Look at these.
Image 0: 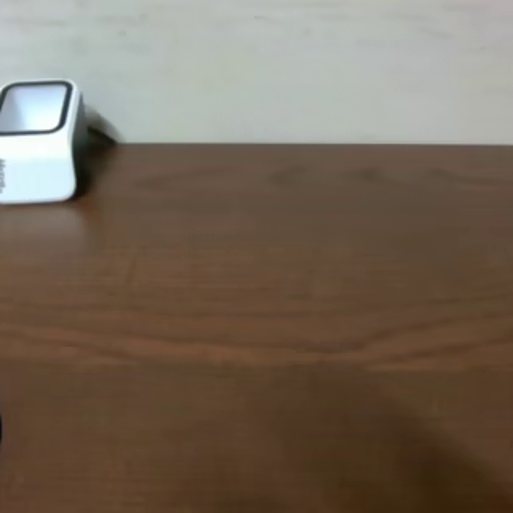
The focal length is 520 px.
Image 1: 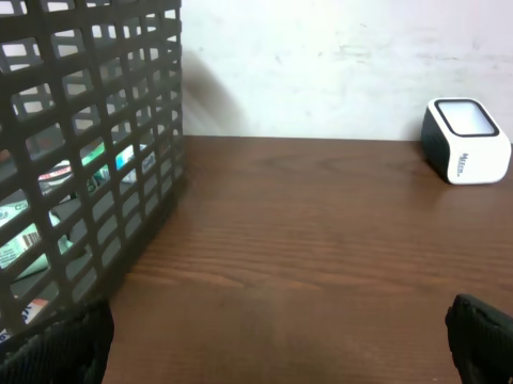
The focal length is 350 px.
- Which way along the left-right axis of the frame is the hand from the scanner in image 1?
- left
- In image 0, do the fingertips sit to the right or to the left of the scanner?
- right
